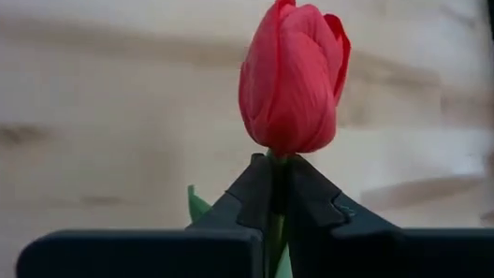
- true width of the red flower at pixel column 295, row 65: 3.3 centimeters
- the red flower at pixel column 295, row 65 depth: 8.3 centimeters
